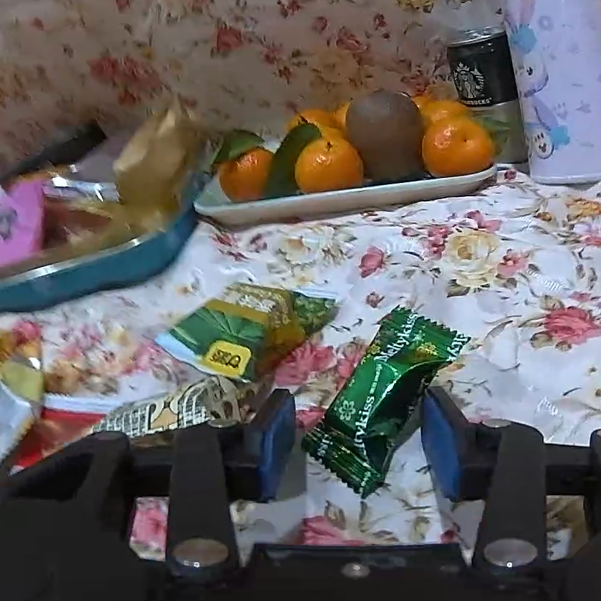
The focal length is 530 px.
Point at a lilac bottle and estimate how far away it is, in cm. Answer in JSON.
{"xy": [555, 43], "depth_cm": 26.8}
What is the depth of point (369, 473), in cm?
14.3
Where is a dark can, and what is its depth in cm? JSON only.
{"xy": [481, 75], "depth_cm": 33.9}
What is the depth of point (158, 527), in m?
0.139
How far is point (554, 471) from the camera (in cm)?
8.3
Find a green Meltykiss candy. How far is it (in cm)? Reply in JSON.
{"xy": [387, 400], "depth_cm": 14.0}
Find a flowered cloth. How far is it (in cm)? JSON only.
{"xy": [594, 304], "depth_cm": 20.2}
